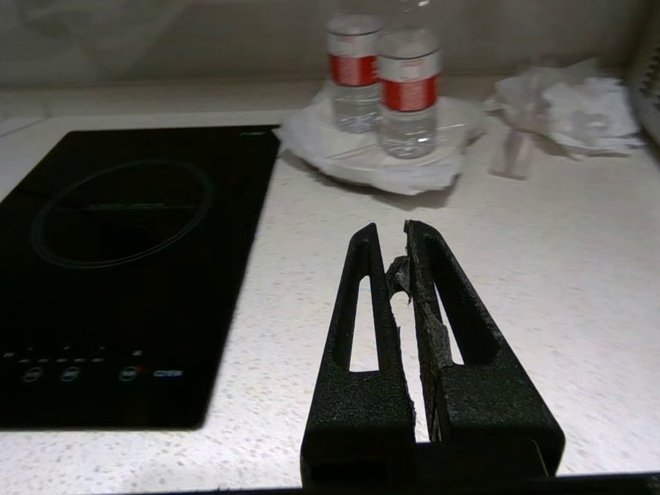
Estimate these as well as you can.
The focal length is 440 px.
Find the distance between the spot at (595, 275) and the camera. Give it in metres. 0.400 metres.
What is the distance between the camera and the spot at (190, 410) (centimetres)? 33.6 centimetres.
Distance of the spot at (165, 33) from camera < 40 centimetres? No.
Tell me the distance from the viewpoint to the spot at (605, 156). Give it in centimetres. 52.7 centimetres.
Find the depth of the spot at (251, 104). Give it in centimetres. 67.1 centimetres.
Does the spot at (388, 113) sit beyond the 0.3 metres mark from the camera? Yes.
